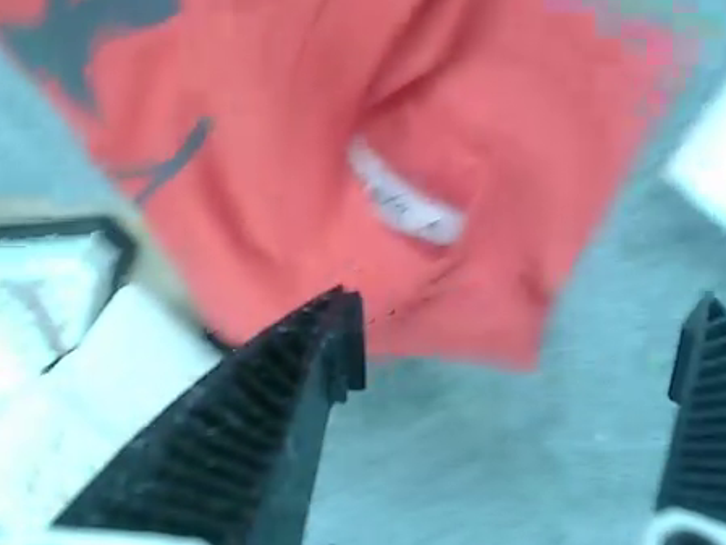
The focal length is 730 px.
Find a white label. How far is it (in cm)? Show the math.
Pixel: (405, 207)
Opposite edges: (352, 166), (455, 241)
Span in the image = √((455 - 352)² + (241 - 166)²) = 127 px
True span ≈ 3.8 cm
Depth = focal length × true span / span in the image = 730 × 3.8 / 127 = 21.8 cm
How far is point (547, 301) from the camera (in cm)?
22.8
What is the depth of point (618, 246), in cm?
21.7
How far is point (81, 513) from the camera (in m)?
0.081
